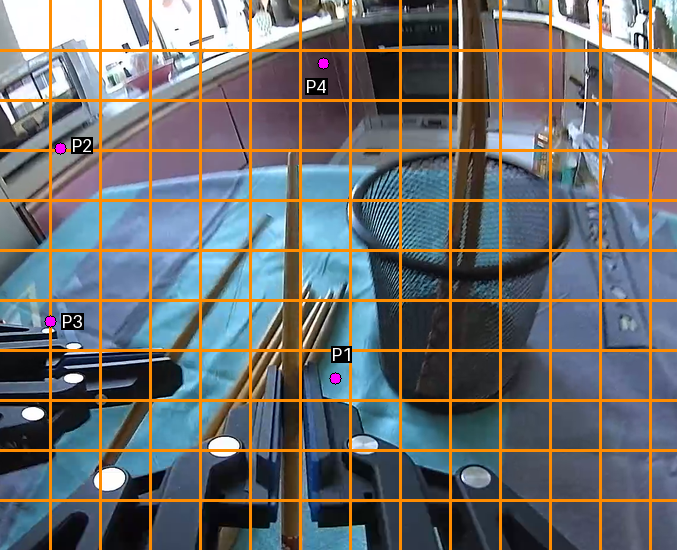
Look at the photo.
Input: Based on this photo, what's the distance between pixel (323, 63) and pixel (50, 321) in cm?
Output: About 188.7 centimetres apart.
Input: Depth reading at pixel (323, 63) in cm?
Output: Its depth is about 173.0 centimetres.
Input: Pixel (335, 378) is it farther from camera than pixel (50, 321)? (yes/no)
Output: no
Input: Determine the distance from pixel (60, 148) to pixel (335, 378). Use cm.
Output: I'd say 78.1 centimetres.
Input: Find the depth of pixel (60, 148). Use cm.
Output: About 58.5 centimetres.
